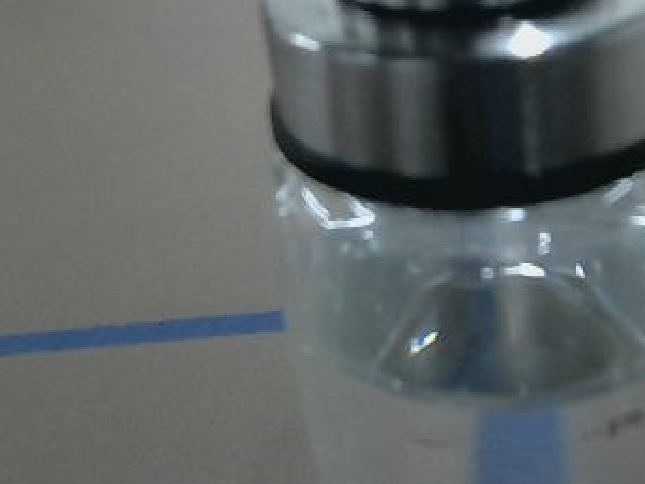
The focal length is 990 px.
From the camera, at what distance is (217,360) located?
0.315 metres

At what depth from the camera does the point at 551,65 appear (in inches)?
3.68

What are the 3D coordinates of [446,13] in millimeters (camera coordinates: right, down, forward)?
(13, -23, 98)

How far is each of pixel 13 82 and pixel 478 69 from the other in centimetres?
45.2

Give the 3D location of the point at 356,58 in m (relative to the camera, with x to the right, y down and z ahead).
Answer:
(0.003, -0.018, 0.097)

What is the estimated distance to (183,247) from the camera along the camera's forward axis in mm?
368

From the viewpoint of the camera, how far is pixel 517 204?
0.100 metres

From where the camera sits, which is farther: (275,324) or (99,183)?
(99,183)

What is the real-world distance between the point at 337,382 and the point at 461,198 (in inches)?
1.28

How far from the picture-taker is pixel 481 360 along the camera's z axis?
110 mm

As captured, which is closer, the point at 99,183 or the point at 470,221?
the point at 470,221

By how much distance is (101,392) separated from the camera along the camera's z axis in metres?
0.310

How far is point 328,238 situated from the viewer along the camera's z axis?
11.1 cm

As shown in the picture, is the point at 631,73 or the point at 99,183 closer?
the point at 631,73

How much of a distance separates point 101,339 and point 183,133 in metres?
0.134

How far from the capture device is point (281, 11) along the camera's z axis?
107 millimetres

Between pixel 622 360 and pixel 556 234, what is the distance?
0.019m

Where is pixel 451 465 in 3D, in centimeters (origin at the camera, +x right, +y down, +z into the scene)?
(1.5, 2.7, 12.1)

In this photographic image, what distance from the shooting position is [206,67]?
0.494 metres

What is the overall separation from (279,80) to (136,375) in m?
0.220

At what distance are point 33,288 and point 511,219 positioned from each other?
28.6cm

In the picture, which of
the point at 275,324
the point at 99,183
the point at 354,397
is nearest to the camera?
the point at 354,397

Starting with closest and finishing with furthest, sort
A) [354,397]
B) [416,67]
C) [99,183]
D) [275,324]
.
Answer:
[416,67], [354,397], [275,324], [99,183]
